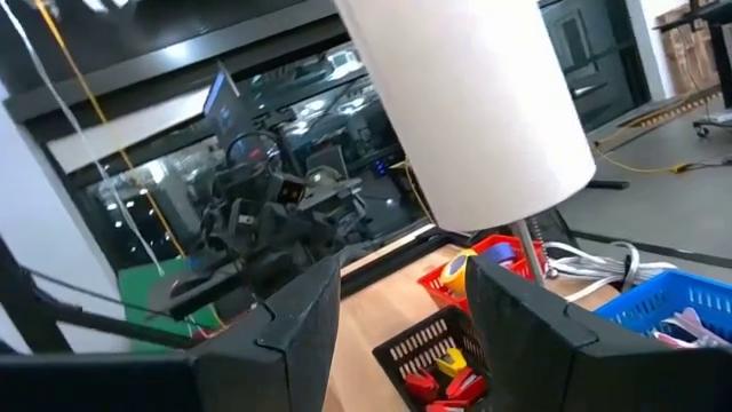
- the blue basket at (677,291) lateral side relative to the gripper: right
- the blue basket forward separation from the fingertips along the gripper's pointing direction (centimeters): 18.8
